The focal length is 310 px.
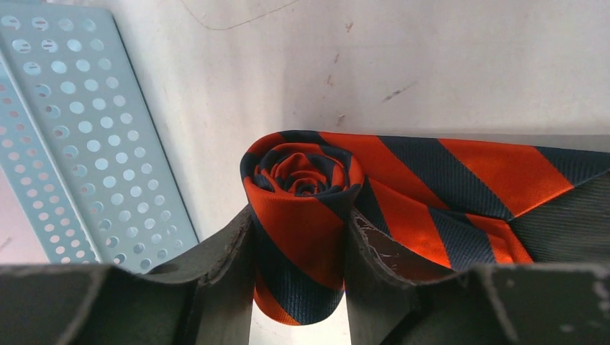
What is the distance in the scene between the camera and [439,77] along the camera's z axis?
0.128m

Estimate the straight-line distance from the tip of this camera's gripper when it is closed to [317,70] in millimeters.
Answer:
72

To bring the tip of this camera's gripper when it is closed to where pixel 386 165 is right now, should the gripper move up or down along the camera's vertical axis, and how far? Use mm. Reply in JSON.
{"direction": "up", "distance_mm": 21}

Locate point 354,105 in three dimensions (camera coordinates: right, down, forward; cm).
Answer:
(2.4, -3.4, 15.5)

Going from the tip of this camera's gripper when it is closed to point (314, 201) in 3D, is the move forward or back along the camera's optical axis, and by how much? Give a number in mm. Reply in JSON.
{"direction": "back", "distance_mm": 45}

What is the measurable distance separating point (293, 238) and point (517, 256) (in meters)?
0.092

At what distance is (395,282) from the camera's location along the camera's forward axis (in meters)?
0.055

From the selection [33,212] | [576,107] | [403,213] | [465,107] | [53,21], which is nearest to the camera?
[576,107]

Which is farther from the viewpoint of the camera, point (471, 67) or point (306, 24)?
point (306, 24)

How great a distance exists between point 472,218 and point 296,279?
8.0cm

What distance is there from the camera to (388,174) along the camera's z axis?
15.1 cm

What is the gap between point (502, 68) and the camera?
11.4 centimetres

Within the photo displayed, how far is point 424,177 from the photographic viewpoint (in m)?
0.142

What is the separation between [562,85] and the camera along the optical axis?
10.6cm

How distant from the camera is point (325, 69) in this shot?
15.8 centimetres

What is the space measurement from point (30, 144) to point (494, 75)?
459mm

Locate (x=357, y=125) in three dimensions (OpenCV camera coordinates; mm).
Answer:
(26, -24, 158)

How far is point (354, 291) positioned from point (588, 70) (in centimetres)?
10.5

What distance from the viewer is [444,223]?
0.138 meters

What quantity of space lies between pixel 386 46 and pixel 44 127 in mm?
229

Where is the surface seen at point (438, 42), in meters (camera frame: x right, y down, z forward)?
(0.053, -0.053, 0.124)

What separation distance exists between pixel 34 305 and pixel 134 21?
0.888ft

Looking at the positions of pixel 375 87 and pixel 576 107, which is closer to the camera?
pixel 576 107

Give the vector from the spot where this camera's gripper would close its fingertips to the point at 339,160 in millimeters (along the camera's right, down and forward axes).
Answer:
(19, -24, 3)

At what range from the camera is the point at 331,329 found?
0.754 ft

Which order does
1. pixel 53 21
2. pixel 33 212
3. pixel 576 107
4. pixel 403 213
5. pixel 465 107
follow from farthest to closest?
pixel 33 212, pixel 53 21, pixel 403 213, pixel 465 107, pixel 576 107

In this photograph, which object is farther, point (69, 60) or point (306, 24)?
point (69, 60)
